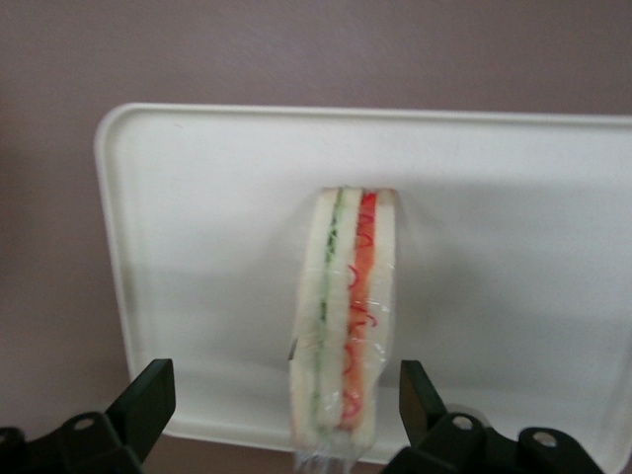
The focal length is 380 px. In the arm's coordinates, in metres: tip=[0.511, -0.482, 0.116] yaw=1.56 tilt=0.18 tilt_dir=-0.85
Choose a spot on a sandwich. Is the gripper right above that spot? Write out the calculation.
Sandwich: pixel (344, 315)
Going straight down, the gripper lands at: (296, 346)
Gap right in the picture ≈ 0.022 m
Gap up in the picture ≈ 0.016 m
Picture right, in the arm's axes = (cos(yaw), sin(yaw)) = (cos(1.56), sin(1.56)) = (0.011, 1.000)
Picture up, in the arm's axes = (-sin(yaw), cos(yaw)) = (-1.000, 0.011)
Move = gap right × picture right + gap up × picture up = 0.022 × (0.011, 1.000) + 0.016 × (-1.000, 0.011) = (-0.016, 0.022) m
New position = tip + move = (0.511, -0.482) + (-0.016, 0.022) = (0.495, -0.460) m
Length of the move = √((-0.016)² + 0.022²) = 0.027 m
Lined up (within 0.02 m)? 0.027 ≥ 0.02, so no
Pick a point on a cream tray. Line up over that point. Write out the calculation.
Cream tray: pixel (197, 247)
Going straight down, the gripper lands at: (296, 346)
Gap right in the picture ≈ -0.089 m
Gap up in the picture ≈ 0.016 m
Picture right, in the arm's axes = (cos(yaw), sin(yaw)) = (cos(1.56), sin(1.56)) = (0.011, 1.000)
Picture up, in the arm's axes = (-sin(yaw), cos(yaw)) = (-1.000, 0.011)
Move = gap right × picture right + gap up × picture up = -0.089 × (0.011, 1.000) + 0.016 × (-1.000, 0.011) = (-0.017, -0.089) m
New position = tip + move = (0.511, -0.482) + (-0.017, -0.089) = (0.494, -0.571) m
Length of the move = √((-0.017)² + (-0.089)²) = 0.091 m
Lined up before moving (within 0.02 m)? 0.091 ≥ 0.02, so no
